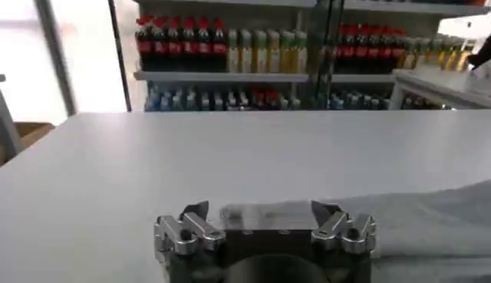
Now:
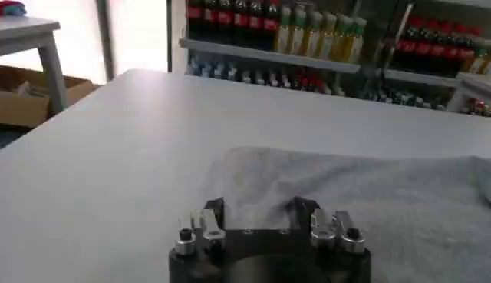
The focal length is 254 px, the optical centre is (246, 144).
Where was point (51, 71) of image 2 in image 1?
[1, 122]
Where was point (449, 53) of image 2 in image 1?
[384, 53]
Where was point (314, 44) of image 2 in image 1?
[264, 61]
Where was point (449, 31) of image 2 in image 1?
[379, 34]
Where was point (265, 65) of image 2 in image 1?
[223, 85]
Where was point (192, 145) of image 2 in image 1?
[131, 180]
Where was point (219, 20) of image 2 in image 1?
[170, 50]
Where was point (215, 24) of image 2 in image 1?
[167, 55]
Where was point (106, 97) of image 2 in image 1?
[50, 146]
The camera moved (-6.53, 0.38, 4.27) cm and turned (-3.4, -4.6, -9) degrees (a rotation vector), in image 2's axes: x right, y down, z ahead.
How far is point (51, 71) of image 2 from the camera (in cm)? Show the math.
Match in image 1: (1, 122)
Lens distortion: small
Without the rotation = (1, 122) rotated by (3.4, 4.6, 9) degrees = (42, 74)
Disparity in x = 42 - 51 = -9 px, too small to triangulate
Depth by eye ≈ 90.1 cm
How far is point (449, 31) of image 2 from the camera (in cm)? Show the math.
Match in image 1: (379, 34)
Lens distortion: small
Without the rotation = (379, 34) rotated by (3.4, 4.6, 9) degrees = (429, 35)
Disparity in x = 429 - 449 = -20 px
Pixels from centre = 429 - 246 = 183 px
Depth = (focal length × move right - pixels from centre × move ahead) / disparity = (254 × (-6.53) - 183 × 4.27) / (-20) = (-1658.62 - 781.41) / (-20) = -2440.03 / (-20) = 122.0 cm
